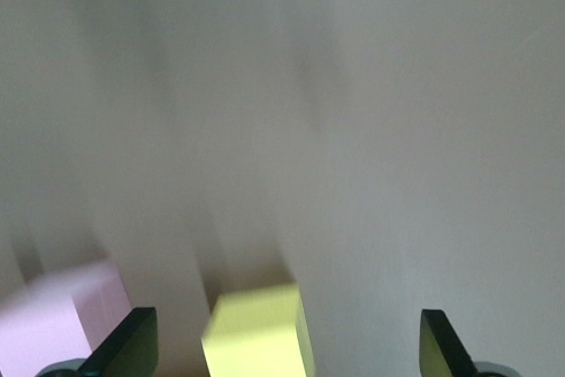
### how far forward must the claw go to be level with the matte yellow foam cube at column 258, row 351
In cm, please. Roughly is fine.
about 9 cm

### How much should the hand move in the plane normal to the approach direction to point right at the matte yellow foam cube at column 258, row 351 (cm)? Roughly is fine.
2 cm left, 5 cm down

